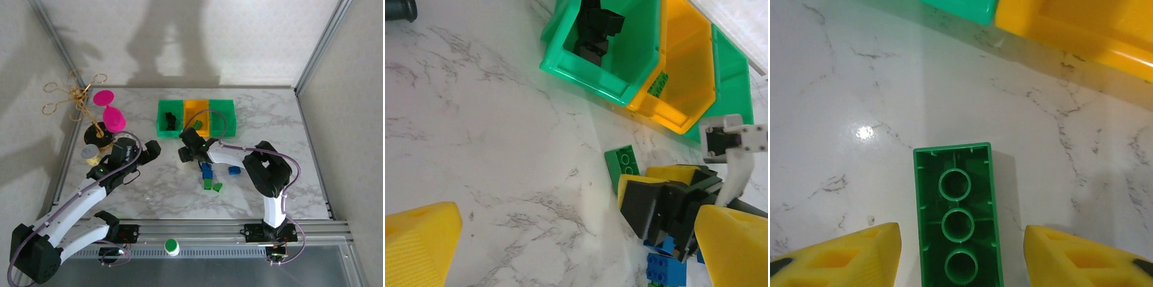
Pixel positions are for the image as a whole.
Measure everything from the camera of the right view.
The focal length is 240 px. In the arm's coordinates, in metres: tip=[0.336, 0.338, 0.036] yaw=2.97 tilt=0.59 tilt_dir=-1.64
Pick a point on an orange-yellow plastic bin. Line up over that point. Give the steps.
Orange-yellow plastic bin: at (1081, 30)
Where the gripper would land: (963, 236)
Gap right in the image ~ 0.045 m
Gap up in the image ~ 0.076 m
Image right, in the arm's axes = (cos(yaw), sin(yaw)) = (cos(2.97), sin(2.97)) = (-0.985, 0.171)
Image up, in the arm's axes = (-sin(yaw), cos(yaw)) = (-0.171, -0.985)
Move = gap right * image right + gap up * image up = 0.045 * (-0.985, 0.171) + 0.076 * (-0.171, -0.985) = (-0.057, -0.067) m
Target = tip + move = (0.336, 0.338) + (-0.057, -0.067) = (0.279, 0.271) m
Distance to move = sqrt((-0.057)**2 + (-0.067)**2) = 0.088 m
Lined up to begin with (within 0.02 m)? 0.088 >= 0.02, so no
